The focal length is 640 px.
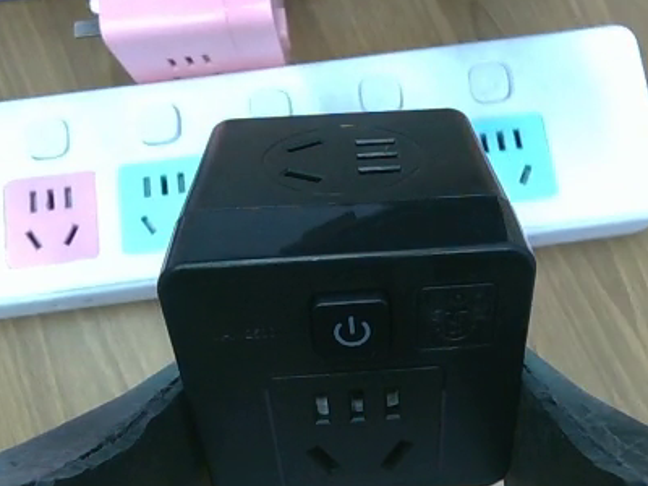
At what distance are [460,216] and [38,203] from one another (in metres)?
0.19

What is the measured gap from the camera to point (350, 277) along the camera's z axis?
9.8cm

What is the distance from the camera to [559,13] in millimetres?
278

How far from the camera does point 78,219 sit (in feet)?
0.79

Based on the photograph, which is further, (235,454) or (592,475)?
(235,454)

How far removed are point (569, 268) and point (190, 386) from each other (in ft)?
0.62

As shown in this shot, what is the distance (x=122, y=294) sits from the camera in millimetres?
242

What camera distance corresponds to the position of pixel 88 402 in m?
0.26

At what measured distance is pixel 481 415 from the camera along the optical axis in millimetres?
115

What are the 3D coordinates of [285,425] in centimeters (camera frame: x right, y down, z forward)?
(-0.7, 3.3, 11.6)

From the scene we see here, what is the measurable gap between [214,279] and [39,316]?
0.645 ft

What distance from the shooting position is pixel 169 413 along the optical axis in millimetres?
109

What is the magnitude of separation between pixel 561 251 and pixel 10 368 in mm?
226

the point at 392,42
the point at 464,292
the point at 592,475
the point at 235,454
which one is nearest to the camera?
the point at 592,475

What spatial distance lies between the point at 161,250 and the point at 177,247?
5.46 inches

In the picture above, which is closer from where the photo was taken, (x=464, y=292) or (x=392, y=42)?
(x=464, y=292)

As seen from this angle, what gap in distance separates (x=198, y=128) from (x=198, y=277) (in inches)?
6.21

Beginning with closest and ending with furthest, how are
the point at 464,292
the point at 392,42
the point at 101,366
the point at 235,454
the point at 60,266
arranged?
the point at 464,292, the point at 235,454, the point at 60,266, the point at 101,366, the point at 392,42

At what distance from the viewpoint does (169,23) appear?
8.89 inches

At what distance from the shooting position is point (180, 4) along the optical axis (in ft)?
0.74

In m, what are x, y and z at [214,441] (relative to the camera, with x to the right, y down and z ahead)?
(-0.020, 0.037, 0.118)

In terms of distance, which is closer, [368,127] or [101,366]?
[368,127]

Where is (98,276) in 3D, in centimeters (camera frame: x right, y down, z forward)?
(-8.0, 1.2, 23.6)
